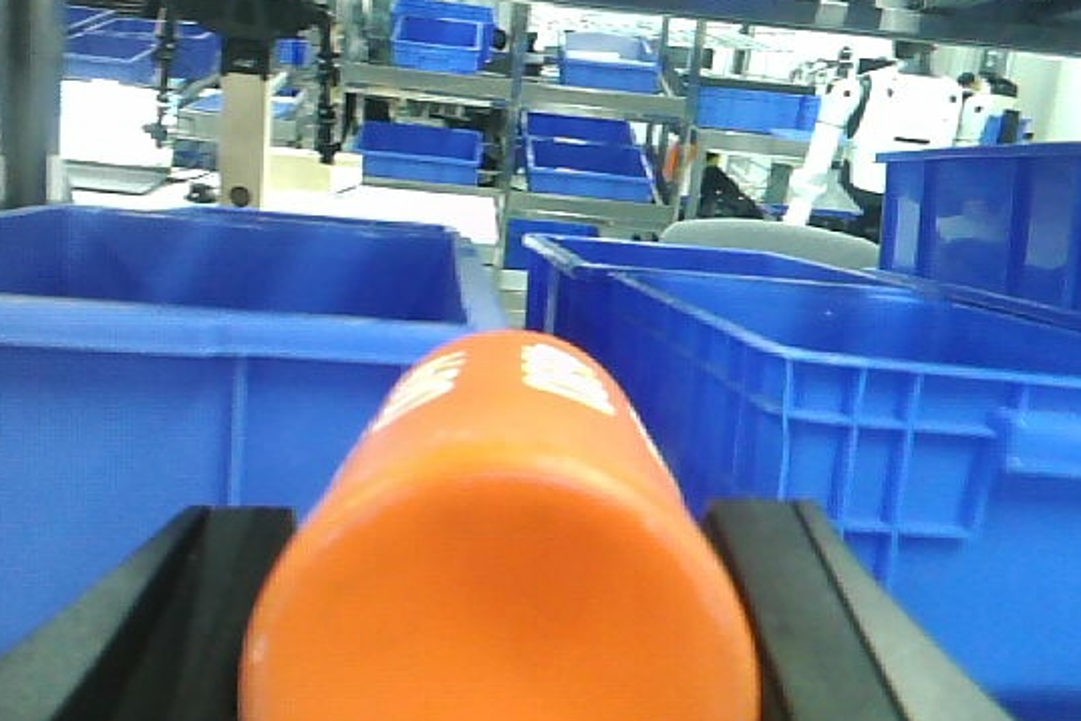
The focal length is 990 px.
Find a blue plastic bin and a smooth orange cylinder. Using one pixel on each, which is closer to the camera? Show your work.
Blue plastic bin: at (83, 373), depth ≈ 39.3 cm
Smooth orange cylinder: at (498, 625), depth ≈ 8.1 cm
Depths: 8.1 < 39.3
Answer: smooth orange cylinder
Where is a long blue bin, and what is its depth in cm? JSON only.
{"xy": [969, 440], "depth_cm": 45.5}
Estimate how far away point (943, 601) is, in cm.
47.4
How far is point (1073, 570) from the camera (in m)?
0.475
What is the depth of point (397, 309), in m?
0.847
